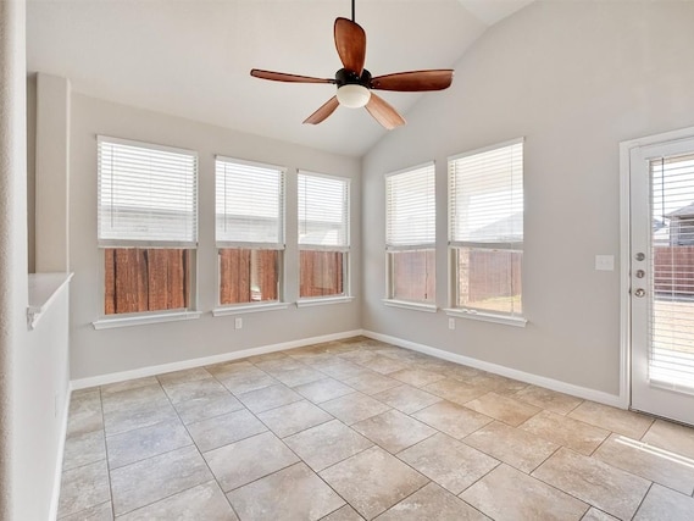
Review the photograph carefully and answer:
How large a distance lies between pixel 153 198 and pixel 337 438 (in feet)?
9.94

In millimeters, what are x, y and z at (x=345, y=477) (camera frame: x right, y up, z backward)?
(-4, -1253, -2064)

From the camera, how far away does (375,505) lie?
1.83m

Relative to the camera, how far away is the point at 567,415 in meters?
2.76

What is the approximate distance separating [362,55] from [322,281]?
3.50 metres

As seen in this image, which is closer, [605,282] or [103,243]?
[605,282]

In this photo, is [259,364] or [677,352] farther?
[259,364]

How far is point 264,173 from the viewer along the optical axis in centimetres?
457

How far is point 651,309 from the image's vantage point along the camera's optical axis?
8.83 feet

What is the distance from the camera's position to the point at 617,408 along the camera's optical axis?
2.84 m

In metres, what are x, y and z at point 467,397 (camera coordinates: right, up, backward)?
(1.08, -1.21, -3.14)

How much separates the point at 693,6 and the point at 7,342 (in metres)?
4.14

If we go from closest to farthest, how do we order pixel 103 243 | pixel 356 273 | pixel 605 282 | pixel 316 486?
pixel 316 486 → pixel 605 282 → pixel 103 243 → pixel 356 273

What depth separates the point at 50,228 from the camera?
313cm

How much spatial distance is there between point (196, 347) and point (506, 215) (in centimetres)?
366

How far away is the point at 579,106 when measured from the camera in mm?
3054

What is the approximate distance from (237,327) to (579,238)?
12.3ft

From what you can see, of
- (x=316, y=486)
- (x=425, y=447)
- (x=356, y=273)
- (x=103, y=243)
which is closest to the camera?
(x=316, y=486)

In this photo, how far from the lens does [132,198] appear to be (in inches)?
146

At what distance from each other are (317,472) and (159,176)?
3283 mm

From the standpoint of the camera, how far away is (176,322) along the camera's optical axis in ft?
13.0

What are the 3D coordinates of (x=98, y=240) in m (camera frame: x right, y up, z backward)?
(-2.40, 0.19, -3.53)

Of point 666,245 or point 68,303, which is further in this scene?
point 68,303
